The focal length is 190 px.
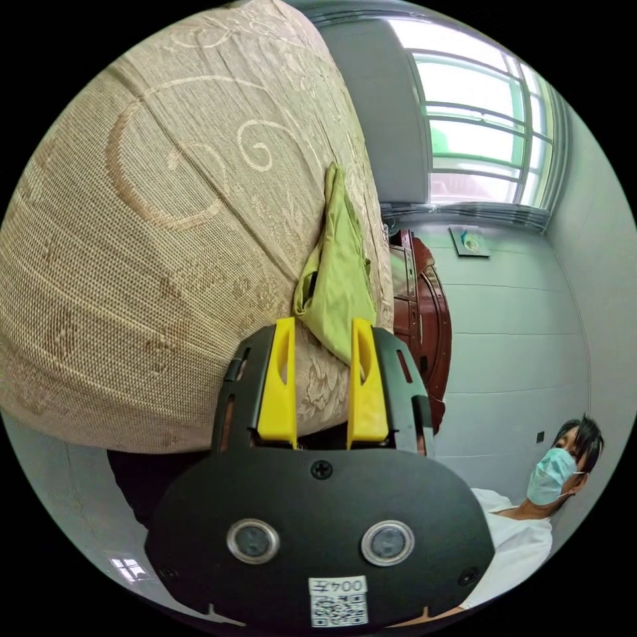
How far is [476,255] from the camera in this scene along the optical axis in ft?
6.582

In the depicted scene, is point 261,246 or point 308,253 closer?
point 261,246

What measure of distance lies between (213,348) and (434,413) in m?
1.950

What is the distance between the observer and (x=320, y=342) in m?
0.348

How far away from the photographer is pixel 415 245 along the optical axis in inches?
90.47

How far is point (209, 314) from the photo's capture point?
13.8 cm

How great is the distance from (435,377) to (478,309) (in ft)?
3.470

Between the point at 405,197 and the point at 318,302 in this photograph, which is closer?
the point at 318,302

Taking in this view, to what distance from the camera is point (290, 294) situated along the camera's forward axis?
0.262m

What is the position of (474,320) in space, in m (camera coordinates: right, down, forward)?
(1.806, -0.053, 1.769)

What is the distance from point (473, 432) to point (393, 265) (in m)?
2.099

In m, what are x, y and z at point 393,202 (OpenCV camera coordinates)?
(1.100, -1.870, 2.391)

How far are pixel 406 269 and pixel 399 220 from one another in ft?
3.533

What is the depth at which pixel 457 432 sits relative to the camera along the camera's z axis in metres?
1.397

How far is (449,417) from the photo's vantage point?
1493mm

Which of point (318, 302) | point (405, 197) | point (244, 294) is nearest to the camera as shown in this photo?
point (244, 294)

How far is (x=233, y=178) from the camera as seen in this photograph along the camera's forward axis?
0.481 feet

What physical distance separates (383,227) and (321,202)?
78.58 inches

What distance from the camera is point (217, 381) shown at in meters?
0.149

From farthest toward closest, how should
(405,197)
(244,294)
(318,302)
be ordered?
(405,197) > (318,302) > (244,294)

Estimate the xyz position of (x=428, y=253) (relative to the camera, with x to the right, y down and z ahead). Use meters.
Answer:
(1.479, -0.995, 2.237)

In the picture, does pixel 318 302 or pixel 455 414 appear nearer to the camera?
pixel 318 302

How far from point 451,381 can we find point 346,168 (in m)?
2.041
